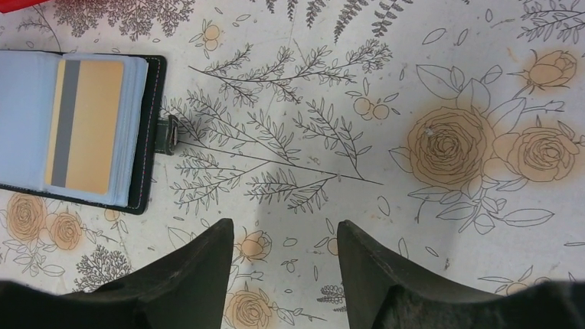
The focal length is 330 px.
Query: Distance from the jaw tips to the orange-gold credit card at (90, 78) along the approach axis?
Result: 11.1 centimeters.
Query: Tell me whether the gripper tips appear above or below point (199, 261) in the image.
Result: Above.
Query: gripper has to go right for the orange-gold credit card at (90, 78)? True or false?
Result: False.
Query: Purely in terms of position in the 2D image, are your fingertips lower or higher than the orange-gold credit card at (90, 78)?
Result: Lower.
